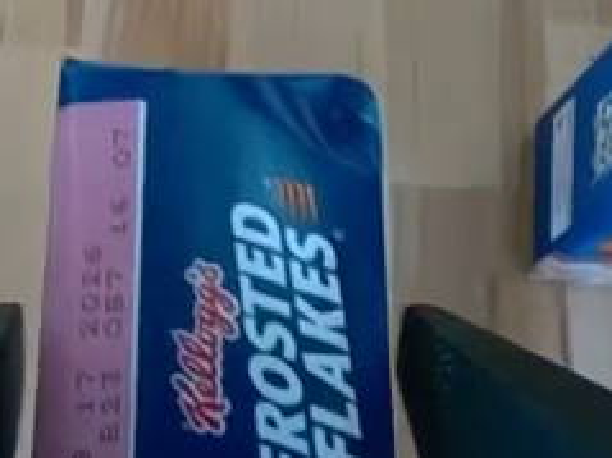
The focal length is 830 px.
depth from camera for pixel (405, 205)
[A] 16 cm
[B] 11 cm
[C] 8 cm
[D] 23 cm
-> [D]
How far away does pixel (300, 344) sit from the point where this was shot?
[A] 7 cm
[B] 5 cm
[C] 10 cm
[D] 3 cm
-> [C]
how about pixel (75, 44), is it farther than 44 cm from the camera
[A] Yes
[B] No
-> [B]
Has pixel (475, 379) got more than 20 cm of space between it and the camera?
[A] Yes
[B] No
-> [B]
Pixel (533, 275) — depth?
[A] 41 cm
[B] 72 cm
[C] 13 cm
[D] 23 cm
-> [D]
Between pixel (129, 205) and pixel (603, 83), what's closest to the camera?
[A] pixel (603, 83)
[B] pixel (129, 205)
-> [B]
